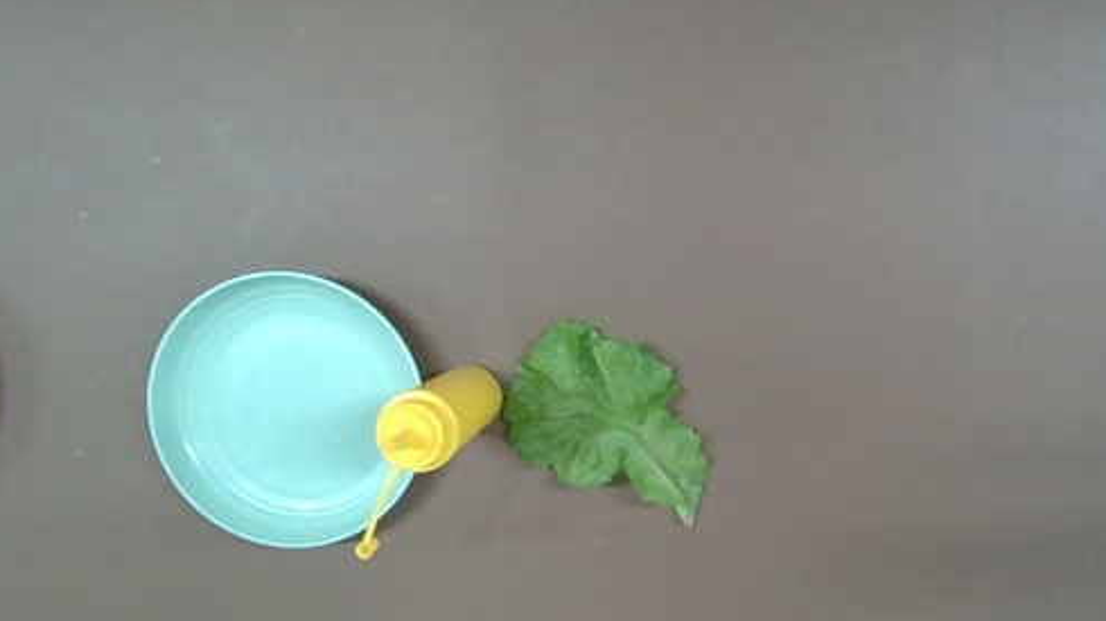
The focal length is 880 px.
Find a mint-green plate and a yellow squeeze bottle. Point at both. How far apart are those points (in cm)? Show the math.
Mint-green plate: pixel (276, 369), depth ≈ 62.9 cm
Yellow squeeze bottle: pixel (427, 421), depth ≈ 48.5 cm
Offset in the image plane ≈ 15.3 cm
Depth offset = 62.9 - 48.5 = 14.4 cm
Total distance = sqrt(offset in the image plane^2 + depth offset^2) = sqrt(15.3^2 + 14.4^2) = 21.0 cm
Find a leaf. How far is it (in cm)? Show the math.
Position in the image: (587, 403)
Edges: (514, 382), (700, 444)
Size in pixels = sqrt((700 - 514)^2 + (444 - 382)^2) = 196 px
Physical size ≈ 14.1 cm
Distance from the camera = focal length * physical size / size in pixels = 880 * 14.1 / 196 = 63.3 cm
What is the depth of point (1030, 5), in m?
0.59
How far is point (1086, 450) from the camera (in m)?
0.63
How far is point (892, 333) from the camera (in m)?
0.62
